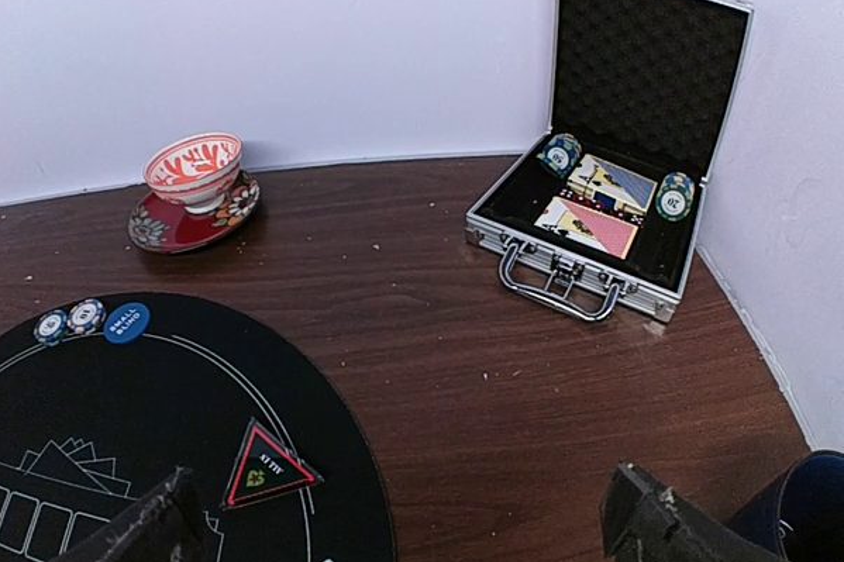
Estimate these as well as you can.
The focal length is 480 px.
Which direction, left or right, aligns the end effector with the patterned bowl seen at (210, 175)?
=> For the patterned bowl seen at (210, 175), it's left.
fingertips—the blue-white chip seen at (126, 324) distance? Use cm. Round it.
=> The gap is 38 centimetres.
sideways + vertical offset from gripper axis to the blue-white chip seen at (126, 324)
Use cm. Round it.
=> It's 25 centimetres to the left and 13 centimetres down.
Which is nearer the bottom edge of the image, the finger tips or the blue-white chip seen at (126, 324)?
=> The finger tips are nearer the bottom of the image than the blue-white chip seen at (126, 324).
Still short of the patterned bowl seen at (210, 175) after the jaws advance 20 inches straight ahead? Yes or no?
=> no
